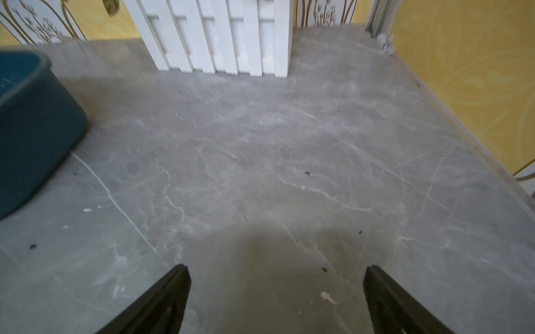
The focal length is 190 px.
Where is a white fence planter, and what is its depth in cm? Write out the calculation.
Pixel: (231, 36)
Opposite edges: (142, 38), (291, 38)
Size in the image = 291 - 142 = 149 px
Real size ≈ 20.5 cm
Depth = focal length × real size / size in the image = 190 × 20.5 / 149 = 26.1 cm
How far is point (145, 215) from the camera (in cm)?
16.4
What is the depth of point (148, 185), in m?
0.181
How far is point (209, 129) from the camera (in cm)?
22.2
